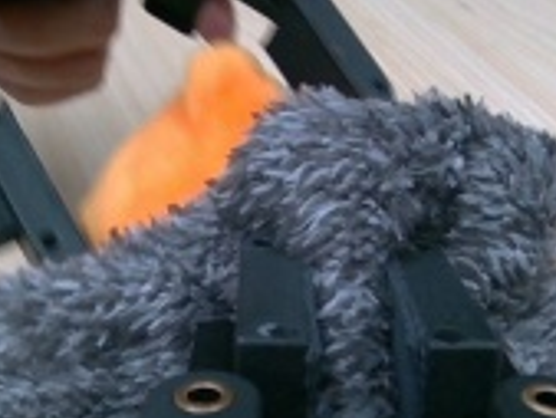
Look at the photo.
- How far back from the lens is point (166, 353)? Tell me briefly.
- Depth: 8.3 centimeters.
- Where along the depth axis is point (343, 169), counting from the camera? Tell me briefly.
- It's about 8.6 centimeters away.
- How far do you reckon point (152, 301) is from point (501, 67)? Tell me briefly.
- approx 32.5 centimeters
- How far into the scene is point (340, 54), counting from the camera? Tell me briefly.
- Roughly 16.2 centimeters.
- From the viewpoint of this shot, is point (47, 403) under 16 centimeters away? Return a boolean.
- true
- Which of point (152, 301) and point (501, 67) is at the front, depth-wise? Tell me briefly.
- Going with point (152, 301).
